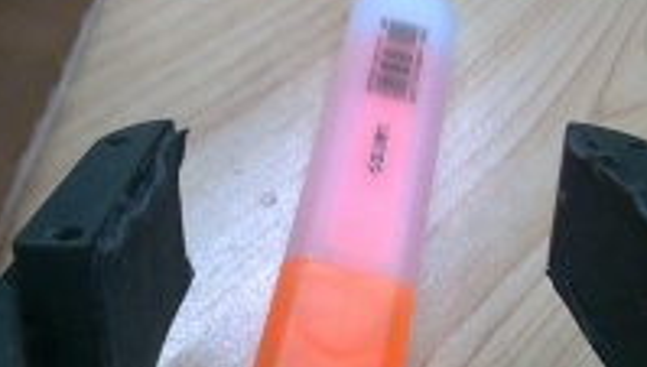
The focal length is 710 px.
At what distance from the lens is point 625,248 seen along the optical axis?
0.286 feet

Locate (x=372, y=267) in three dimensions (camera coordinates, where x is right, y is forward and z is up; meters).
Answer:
(0.009, 0.125, -0.015)

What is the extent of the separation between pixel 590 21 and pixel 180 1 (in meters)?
0.110

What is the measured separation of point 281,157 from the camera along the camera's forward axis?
156 millimetres

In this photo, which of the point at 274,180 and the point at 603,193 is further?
the point at 274,180

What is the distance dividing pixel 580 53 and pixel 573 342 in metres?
0.082

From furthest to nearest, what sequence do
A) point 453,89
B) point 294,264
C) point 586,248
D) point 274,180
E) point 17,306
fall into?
1. point 453,89
2. point 274,180
3. point 294,264
4. point 586,248
5. point 17,306

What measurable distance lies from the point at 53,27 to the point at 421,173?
85 mm

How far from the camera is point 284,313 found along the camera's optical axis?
0.121 meters

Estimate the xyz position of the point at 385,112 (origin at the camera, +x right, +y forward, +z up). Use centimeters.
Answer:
(1.3, 14.6, 1.5)

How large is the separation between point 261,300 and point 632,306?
72mm

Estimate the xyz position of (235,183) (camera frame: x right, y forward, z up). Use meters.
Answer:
(-0.019, 0.151, 0.000)

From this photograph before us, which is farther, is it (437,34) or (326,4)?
(326,4)

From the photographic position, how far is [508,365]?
136 mm

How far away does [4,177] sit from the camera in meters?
0.137

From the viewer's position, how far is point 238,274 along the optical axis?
140 mm

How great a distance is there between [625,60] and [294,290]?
0.118 m

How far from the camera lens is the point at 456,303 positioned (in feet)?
0.466

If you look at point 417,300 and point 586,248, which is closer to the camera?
point 586,248

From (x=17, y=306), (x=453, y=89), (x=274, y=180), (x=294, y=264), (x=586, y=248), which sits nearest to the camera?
(x=17, y=306)

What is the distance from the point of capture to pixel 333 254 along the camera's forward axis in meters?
0.126

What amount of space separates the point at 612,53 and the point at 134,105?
0.124 m

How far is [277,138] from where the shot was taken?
0.522ft
